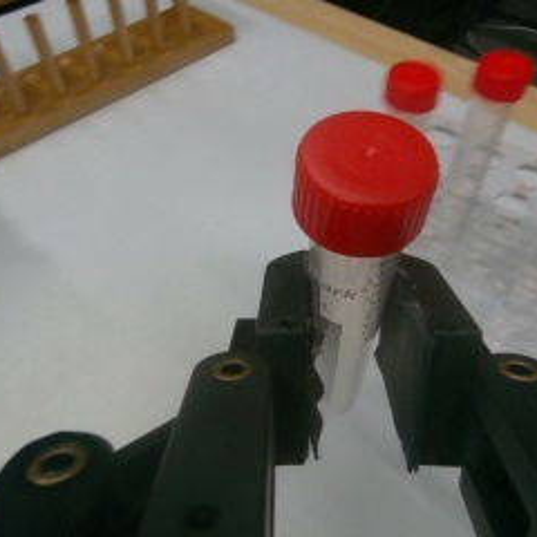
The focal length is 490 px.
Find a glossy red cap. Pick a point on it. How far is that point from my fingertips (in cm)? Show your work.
Where the fingertips would meet: pixel (337, 296), depth ≈ 11.2 cm
Glossy red cap: pixel (506, 72), depth ≈ 17.9 cm
Forward = object depth - fingertip depth = 17.9 - 11.2 = 6.7 cm
Right of the fingertips ≈ 6.8 cm
Down from the fingertips ≈ -7.9 cm
Distance = sqrt(forward^2 + right^2 + down^2) = sqrt(6.7^2 + 6.8^2 + (-7.9)^2) = 12.4 cm
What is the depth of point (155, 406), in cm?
22.8
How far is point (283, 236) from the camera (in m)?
0.296
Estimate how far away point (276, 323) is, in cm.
7.6
